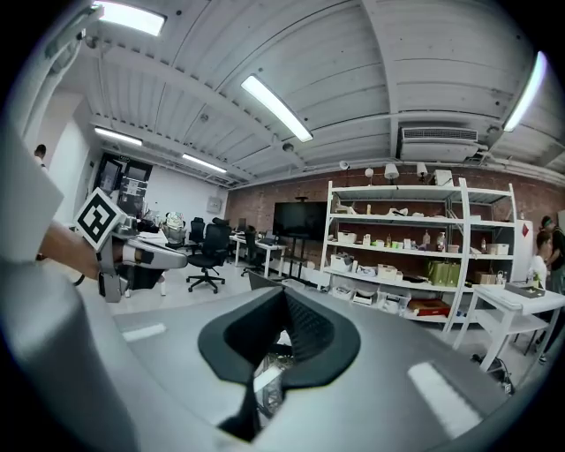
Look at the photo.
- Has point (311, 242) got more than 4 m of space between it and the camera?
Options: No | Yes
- No
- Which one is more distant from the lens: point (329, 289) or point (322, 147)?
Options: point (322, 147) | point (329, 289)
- point (322, 147)
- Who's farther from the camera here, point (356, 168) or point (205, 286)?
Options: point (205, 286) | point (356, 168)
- point (356, 168)
